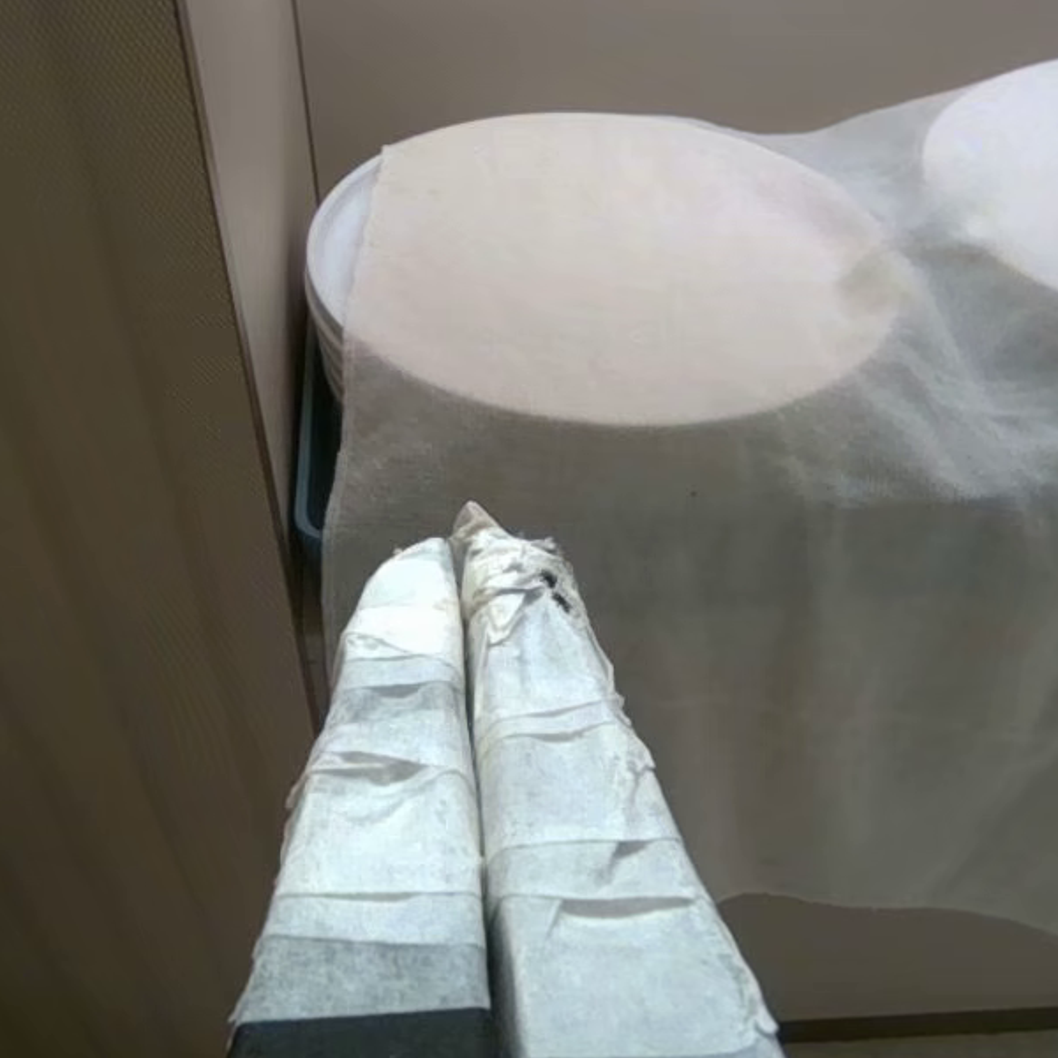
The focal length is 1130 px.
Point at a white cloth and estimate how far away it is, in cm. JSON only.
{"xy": [1039, 595], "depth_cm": 42.9}
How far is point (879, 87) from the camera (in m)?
0.634
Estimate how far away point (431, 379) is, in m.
0.413
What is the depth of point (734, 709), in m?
0.467
